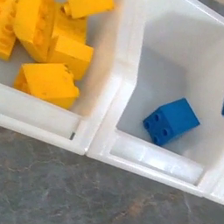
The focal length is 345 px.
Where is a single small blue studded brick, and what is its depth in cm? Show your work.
Pixel: (171, 121)
Endpoints: (149, 134), (191, 108)
Size in pixels = √((191 - 149)² + (134 - 108)²) = 49 px
Physical size ≈ 5.0 cm
Depth = focal length · physical size / size in pixels = 345 · 5.0 / 49 = 35.2 cm
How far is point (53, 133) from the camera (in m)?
0.258
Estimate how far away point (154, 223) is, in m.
0.315
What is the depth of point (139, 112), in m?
0.352
